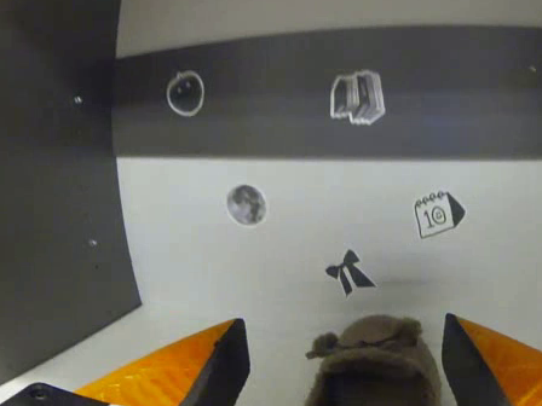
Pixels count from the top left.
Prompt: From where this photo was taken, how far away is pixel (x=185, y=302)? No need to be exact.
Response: 16 inches.

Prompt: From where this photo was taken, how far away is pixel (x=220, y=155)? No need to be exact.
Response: 14 inches.

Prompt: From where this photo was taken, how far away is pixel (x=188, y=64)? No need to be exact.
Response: 14 inches.

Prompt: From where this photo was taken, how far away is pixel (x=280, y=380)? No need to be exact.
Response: 12 inches.

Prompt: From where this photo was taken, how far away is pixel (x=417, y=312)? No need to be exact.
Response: 13 inches.

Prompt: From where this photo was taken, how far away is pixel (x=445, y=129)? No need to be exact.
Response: 11 inches.

